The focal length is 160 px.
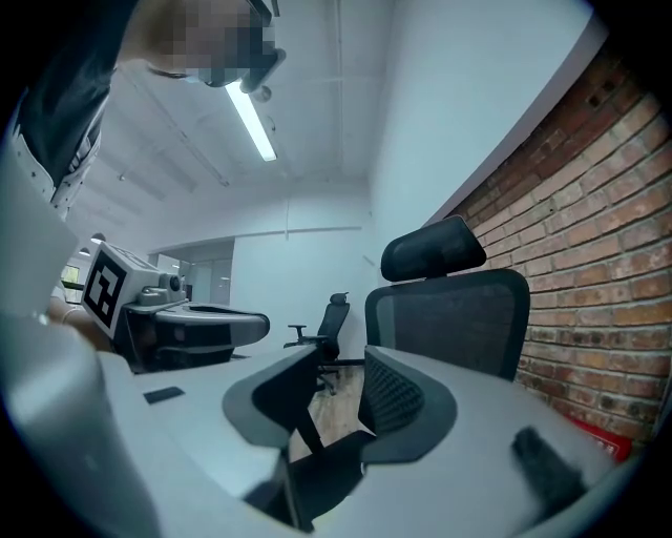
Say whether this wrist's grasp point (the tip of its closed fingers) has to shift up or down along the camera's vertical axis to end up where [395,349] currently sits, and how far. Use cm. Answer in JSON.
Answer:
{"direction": "down", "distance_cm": 20.8}

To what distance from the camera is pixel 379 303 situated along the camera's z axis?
602mm

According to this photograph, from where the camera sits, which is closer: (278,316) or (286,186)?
(278,316)

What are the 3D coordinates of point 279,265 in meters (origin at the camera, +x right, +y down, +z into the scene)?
(-0.968, -0.072, 2.473)

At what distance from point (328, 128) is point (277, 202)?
1.50 metres

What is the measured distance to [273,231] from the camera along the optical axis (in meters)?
2.56

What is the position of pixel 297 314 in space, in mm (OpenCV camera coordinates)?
(-640, 686, 2328)

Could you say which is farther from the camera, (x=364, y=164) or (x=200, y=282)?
(x=200, y=282)

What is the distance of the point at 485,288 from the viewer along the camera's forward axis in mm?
321

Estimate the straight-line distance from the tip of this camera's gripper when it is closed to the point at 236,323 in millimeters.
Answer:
85

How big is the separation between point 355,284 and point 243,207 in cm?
253.8

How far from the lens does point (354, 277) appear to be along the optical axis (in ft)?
7.95

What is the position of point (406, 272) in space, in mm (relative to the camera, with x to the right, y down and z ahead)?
(247, 11, 557)

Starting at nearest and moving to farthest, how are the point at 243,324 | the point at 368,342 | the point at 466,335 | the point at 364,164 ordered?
the point at 243,324
the point at 466,335
the point at 368,342
the point at 364,164

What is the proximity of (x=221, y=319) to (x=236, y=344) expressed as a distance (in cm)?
2.6

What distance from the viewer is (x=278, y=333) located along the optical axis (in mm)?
2270

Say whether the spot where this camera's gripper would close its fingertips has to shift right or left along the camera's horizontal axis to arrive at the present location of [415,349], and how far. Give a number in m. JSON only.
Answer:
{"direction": "right", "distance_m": 0.233}

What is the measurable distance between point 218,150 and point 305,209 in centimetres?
192.2

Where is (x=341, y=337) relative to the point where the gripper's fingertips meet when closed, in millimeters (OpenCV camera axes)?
(38, 962, 2150)

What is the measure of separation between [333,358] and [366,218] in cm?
215.8

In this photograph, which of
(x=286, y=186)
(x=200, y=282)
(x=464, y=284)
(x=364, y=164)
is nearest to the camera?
(x=464, y=284)

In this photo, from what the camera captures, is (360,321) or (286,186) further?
(286,186)

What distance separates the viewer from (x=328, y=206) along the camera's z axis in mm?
2621

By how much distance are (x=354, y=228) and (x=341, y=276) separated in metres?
0.83

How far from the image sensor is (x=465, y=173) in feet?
1.67

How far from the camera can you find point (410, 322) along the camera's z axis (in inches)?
18.60

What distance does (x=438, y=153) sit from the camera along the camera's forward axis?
0.66 meters
